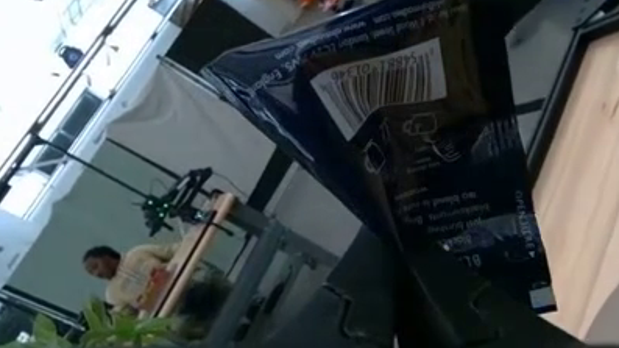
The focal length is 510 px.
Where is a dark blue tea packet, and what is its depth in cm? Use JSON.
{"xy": [374, 92], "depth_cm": 9.3}
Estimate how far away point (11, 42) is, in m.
3.78
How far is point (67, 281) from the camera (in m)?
3.81
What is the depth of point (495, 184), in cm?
10.2
